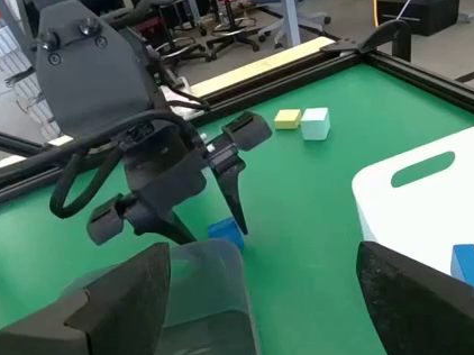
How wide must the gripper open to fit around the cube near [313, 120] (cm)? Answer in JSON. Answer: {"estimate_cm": 3.5}
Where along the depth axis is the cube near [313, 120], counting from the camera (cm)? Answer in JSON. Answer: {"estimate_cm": 44.8}
